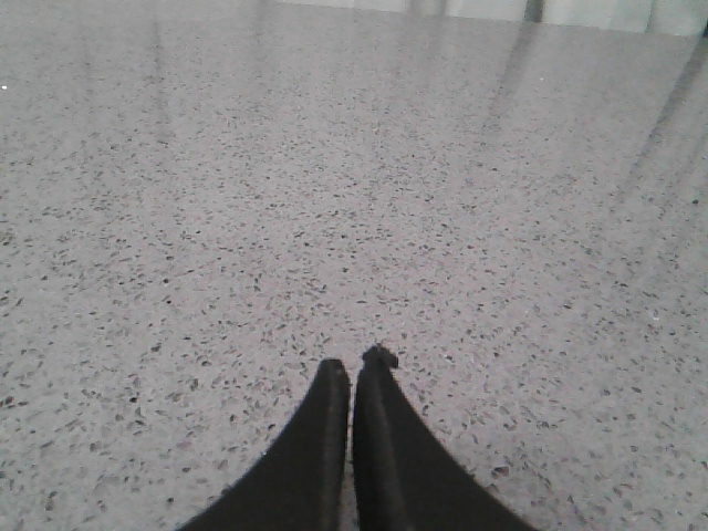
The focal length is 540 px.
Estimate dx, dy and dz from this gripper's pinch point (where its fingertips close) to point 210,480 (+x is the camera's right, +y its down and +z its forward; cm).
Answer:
(-3.6, 2.7, 2.4)

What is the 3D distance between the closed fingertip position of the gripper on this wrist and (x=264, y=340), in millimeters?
71

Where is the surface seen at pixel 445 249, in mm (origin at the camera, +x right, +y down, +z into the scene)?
(39, 3, 234)

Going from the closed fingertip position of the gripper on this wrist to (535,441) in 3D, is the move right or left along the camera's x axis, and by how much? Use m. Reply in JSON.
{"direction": "right", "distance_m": 0.053}

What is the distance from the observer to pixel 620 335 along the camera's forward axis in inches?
7.92

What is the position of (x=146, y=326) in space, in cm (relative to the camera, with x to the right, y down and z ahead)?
(-6.8, 2.7, 18.0)

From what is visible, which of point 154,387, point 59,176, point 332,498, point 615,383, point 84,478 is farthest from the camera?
point 59,176

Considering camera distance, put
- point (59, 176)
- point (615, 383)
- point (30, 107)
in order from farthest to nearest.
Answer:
point (30, 107), point (59, 176), point (615, 383)

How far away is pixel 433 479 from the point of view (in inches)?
2.83

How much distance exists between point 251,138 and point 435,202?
11.0cm

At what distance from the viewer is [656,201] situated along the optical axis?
0.29 meters

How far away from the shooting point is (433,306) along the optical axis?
20.3 centimetres

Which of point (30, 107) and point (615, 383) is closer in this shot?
point (615, 383)

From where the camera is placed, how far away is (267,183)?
0.866 feet

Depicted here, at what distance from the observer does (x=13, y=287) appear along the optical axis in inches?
7.43

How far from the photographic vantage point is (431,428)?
16.0 centimetres

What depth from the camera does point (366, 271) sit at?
216mm

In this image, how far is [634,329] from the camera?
205 millimetres

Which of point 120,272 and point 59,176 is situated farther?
point 59,176

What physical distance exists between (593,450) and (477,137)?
8.50 inches

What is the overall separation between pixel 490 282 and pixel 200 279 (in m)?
0.11

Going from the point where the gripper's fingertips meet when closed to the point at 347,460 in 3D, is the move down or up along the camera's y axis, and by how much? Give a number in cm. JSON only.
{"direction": "down", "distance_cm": 2.5}

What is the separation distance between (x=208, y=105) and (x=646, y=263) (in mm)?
252

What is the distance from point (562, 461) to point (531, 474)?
11mm

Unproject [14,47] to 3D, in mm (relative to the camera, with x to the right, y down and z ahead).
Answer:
(-233, -135, 377)

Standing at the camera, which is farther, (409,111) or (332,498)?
(409,111)

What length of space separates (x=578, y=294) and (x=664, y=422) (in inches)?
2.34
